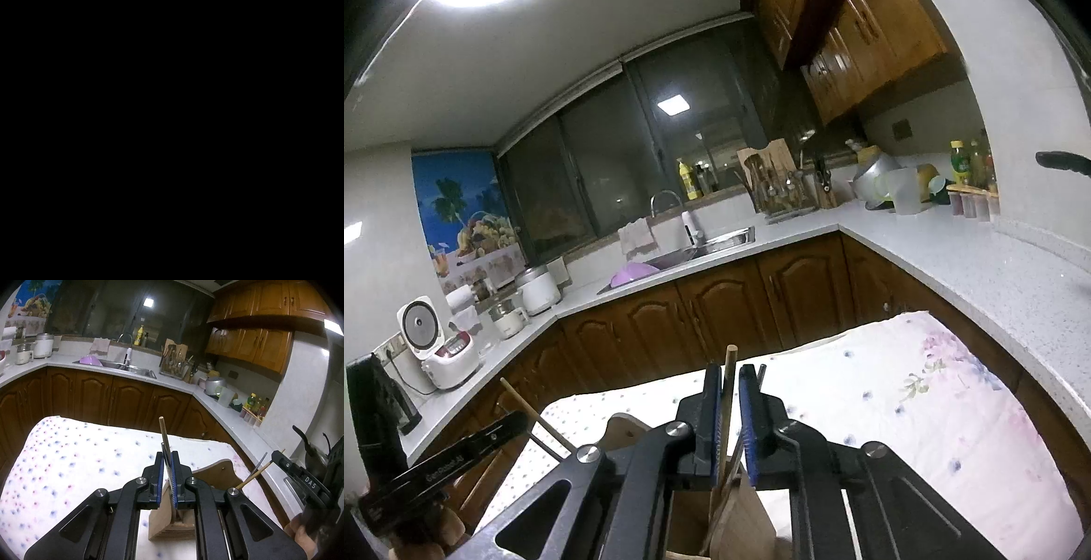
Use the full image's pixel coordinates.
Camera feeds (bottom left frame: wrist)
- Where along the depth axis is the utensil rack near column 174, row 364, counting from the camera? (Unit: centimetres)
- Depth: 137.3 cm.
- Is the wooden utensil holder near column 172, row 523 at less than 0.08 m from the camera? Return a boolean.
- false
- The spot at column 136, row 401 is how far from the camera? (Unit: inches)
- Depth: 44.6 in.
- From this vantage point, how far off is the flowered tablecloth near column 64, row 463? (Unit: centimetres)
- The camera is 24.4 cm from the flowered tablecloth near column 64, row 463.
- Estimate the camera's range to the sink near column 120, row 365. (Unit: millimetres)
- 1280 mm, roughly.
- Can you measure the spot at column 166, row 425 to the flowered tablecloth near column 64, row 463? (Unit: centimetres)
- 110.6 cm
